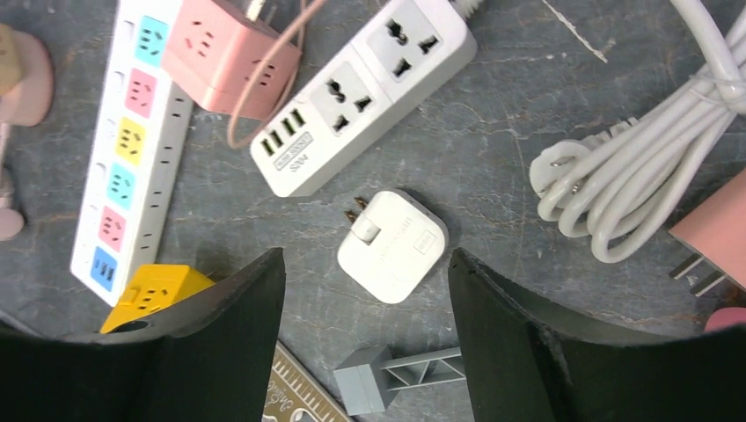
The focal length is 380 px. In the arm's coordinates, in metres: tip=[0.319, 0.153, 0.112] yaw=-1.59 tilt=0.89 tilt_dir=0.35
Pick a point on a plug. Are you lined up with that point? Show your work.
Plug: pixel (392, 248)
Where the gripper would land if lowered straight down: (428, 229)
Error right in the picture ~ -0.022 m
Error up in the picture ~ -0.013 m
Picture right, in the arm's axes = (cos(yaw), sin(yaw)) = (cos(-1.59), sin(-1.59)) = (-0.019, -1.000)
Picture up, in the arm's axes = (-sin(yaw), cos(yaw)) = (1.000, -0.019)
Move = error right * picture right + error up * picture up = -0.022 * (-0.019, -1.000) + (-0.013) * (1.000, -0.019) = (-0.013, 0.022) m
New position = tip + move = (0.319, 0.153) + (-0.013, 0.022) = (0.306, 0.175) m
Length of the move = sqrt((-0.013)**2 + 0.022**2) = 0.026 m
Lined up (within 0.02 m)? 0.026 >= 0.02, so no
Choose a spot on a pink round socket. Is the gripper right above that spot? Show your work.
Pink round socket: pixel (726, 316)
Where the gripper would land if lowered straight down: (428, 229)
Error right in the picture ~ 0.144 m
Error up in the picture ~ -0.033 m
Picture right, in the arm's axes = (cos(yaw), sin(yaw)) = (cos(-1.59), sin(-1.59)) = (-0.019, -1.000)
Picture up, in the arm's axes = (-sin(yaw), cos(yaw)) = (1.000, -0.019)
Move = error right * picture right + error up * picture up = 0.144 * (-0.019, -1.000) + (-0.033) * (1.000, -0.019) = (-0.036, -0.143) m
New position = tip + move = (0.319, 0.153) + (-0.036, -0.143) = (0.283, 0.010) m
Length of the move = sqrt((-0.036)**2 + (-0.143)**2) = 0.147 m
Lined up (within 0.02 m)? 0.147 >= 0.02, so no
